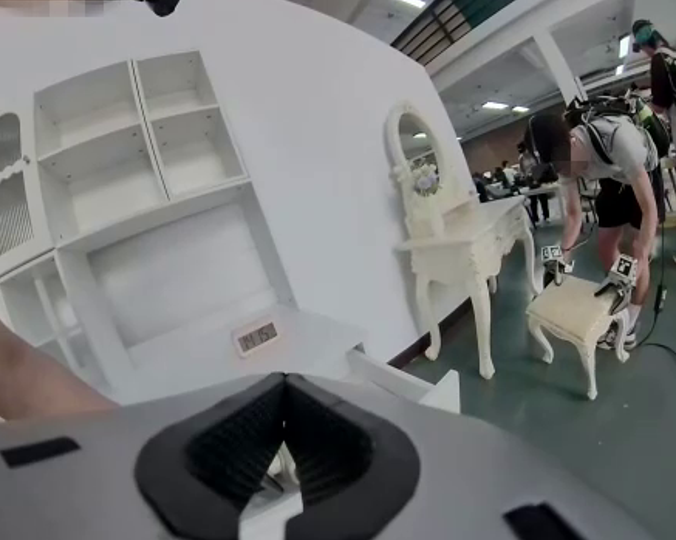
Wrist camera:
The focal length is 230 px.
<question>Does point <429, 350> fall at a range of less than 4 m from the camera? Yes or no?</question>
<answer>Yes.</answer>
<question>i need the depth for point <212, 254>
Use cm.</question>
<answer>The estimated depth of point <212, 254> from the camera is 90.5 cm.</answer>
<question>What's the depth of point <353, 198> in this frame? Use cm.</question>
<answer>From where the picture was taken, point <353, 198> is about 125.3 cm away.</answer>
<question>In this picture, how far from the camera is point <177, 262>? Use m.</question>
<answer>From the lens, point <177, 262> is about 0.822 m away.</answer>
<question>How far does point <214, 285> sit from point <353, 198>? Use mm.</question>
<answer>The distance from point <353, 198> to point <214, 285> is 840 mm.</answer>
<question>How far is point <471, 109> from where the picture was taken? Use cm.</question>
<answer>Point <471, 109> sits 455.9 cm from the camera.</answer>
